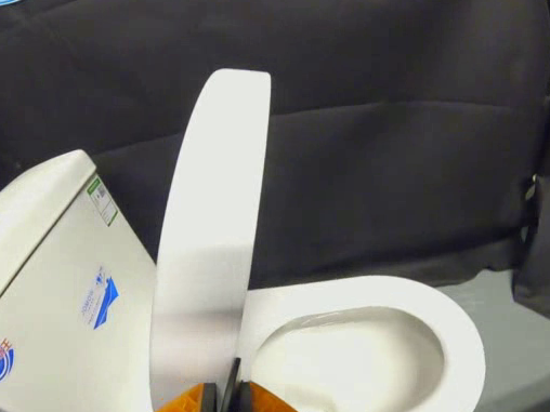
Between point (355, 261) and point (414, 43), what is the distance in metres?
0.640

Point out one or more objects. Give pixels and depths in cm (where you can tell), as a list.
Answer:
- toilet seat (454,355): 39.2 cm
- open bowl (356,366): 55.4 cm
- black cloth wall (389,117): 71.3 cm
- toilet lid (210,225)
- tank (10,301): 23.7 cm
- pale floor (540,355)

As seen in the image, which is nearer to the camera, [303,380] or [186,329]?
[186,329]

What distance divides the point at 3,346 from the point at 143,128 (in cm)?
55.7

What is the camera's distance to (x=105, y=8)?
1.691 feet

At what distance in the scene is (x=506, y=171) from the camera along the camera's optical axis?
0.812 metres

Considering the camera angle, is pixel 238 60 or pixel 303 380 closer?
pixel 303 380

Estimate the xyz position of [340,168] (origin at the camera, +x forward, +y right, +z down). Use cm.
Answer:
(77.2, 14.5, -9.7)

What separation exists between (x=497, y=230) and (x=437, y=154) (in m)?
0.399

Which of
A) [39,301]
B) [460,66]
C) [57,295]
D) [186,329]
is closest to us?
[186,329]

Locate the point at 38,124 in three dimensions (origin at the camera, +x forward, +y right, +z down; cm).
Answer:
(62.1, -49.1, -22.0)

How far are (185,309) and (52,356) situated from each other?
25.9cm

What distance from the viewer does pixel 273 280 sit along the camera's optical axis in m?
0.941

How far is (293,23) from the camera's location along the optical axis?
1.923ft

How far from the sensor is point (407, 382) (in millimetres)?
478

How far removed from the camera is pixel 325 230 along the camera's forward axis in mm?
864

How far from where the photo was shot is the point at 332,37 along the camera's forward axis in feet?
1.996

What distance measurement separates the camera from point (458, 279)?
3.090 feet
